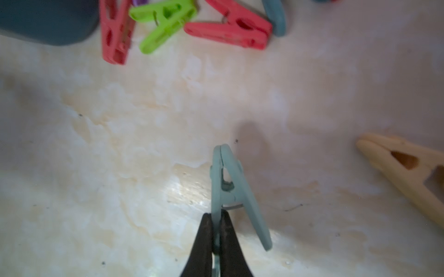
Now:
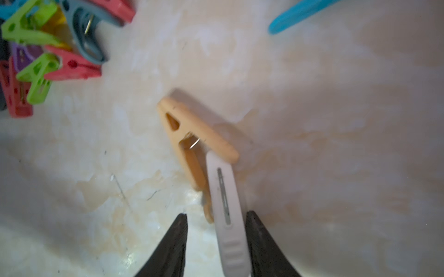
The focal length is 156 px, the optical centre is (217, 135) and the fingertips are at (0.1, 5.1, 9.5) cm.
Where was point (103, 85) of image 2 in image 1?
[262, 62]
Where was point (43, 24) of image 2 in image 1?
out of view
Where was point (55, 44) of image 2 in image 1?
out of view
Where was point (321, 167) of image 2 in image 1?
out of view
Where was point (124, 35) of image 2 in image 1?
[318, 13]
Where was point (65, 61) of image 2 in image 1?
[232, 16]
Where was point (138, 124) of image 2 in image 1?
[303, 122]
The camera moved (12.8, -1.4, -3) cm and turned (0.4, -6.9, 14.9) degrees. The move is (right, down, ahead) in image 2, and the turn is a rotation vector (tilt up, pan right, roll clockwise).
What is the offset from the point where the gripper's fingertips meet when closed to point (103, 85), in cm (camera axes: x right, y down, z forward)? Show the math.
Same point in image 1: (262, 62)
Lens distortion: small
Without the rotation = (262, 62) rotated by (-0.4, 6.9, -14.9) degrees = (262, 49)
Shift in x = 262 - 103 = 159 px
Pixels from centre = 262 - 217 = 45 px
Depth = (focal length × move right - pixels from centre × move ahead) / shift = (156 × 12.8 - 45 × (-3)) / 159 = (1996.8 - (-135)) / 159 = 2131.8 / 159 = 13.4 cm
Right of the camera ≈ -9.8 cm
Down from the camera ≈ -4.0 cm
Offset = (right, down, depth) - fingertips = (-9.8, -4.0, 13.4) - (0.1, 5.1, 9.5) = (-9.9, -9.1, 3.9) cm
If I closed now, would that point be between the fingertips? no
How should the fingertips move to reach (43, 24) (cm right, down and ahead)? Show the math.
Same point in image 1: out of view, so can't triangulate
Estimated depth ≈ 13.0 cm
Right of the camera ≈ -14.6 cm
Down from the camera ≈ -8.7 cm
Offset = (right, down, depth) - fingertips = (-14.6, -8.7, 13.0) - (0.1, 5.1, 9.5) = (-14.7, -13.8, 3.5) cm
If I closed now, would that point be between the fingertips? no
